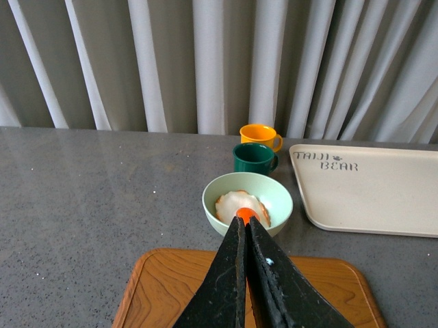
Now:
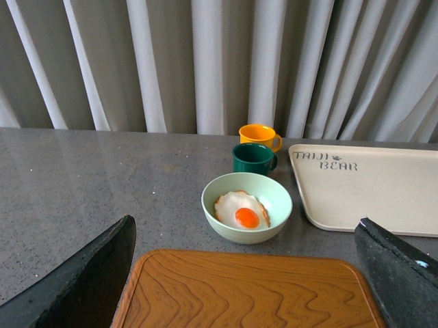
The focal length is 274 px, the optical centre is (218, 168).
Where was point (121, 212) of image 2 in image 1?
[122, 212]
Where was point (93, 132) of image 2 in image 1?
[94, 132]
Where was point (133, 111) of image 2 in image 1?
[134, 111]
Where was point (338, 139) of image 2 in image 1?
[339, 139]
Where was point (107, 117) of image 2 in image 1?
[107, 117]
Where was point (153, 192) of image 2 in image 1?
[154, 191]
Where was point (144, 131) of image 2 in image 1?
[145, 130]
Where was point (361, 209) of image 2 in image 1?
[361, 209]
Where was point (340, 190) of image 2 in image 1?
[341, 191]
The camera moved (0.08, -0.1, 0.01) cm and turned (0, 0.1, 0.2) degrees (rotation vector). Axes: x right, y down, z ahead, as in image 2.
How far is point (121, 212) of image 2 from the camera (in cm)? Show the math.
In image 1: (122, 212)
Lens distortion: small
Corrected for the turn = (122, 212) rotated by (0, -0.1, -0.2) degrees = (122, 212)
Parallax in x = 122 − 121 = 1 px, too small to triangulate
Depth ≈ 44.8 cm
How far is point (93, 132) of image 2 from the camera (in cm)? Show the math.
In image 1: (94, 132)
Lens distortion: small
Corrected for the turn = (94, 132) rotated by (0, -0.1, -0.2) degrees = (93, 132)
Parallax in x = 93 − 93 = 0 px, too small to triangulate
Depth ≈ 70.9 cm
